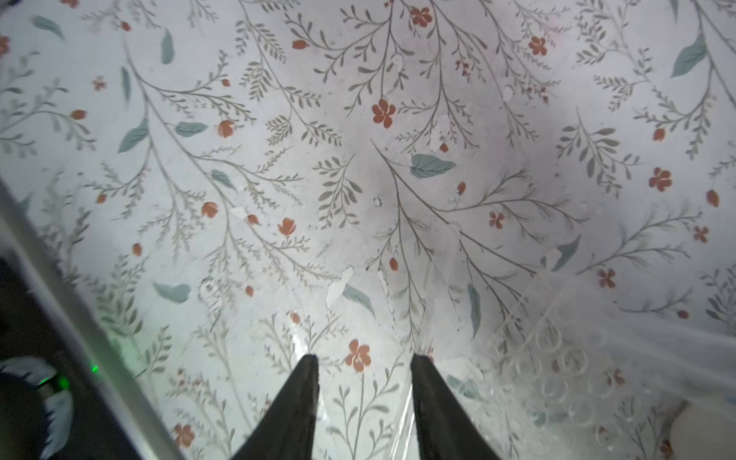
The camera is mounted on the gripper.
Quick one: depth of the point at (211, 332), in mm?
That's 180mm.
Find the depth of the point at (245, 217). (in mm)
Depth: 185mm.
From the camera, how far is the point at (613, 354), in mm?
About 180mm.
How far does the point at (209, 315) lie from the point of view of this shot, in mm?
The point at (209, 315) sits about 180mm away.
